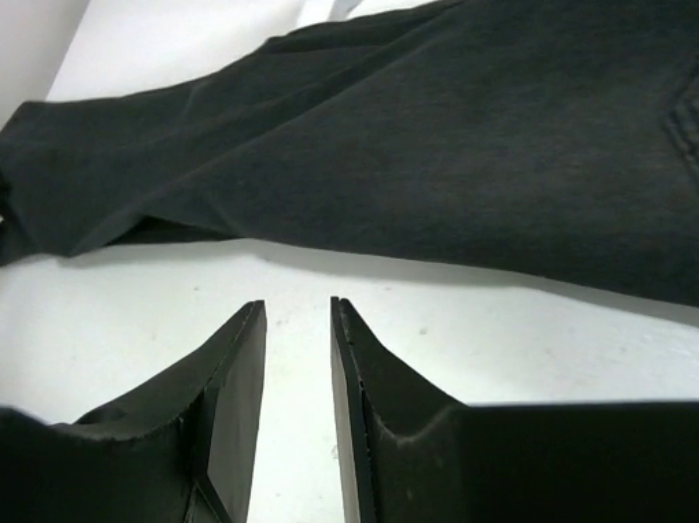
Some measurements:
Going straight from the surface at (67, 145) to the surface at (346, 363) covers 53 cm.
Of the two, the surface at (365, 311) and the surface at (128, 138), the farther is the surface at (128, 138).
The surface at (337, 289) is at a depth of 34 cm.
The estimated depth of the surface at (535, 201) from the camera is 24 cm.
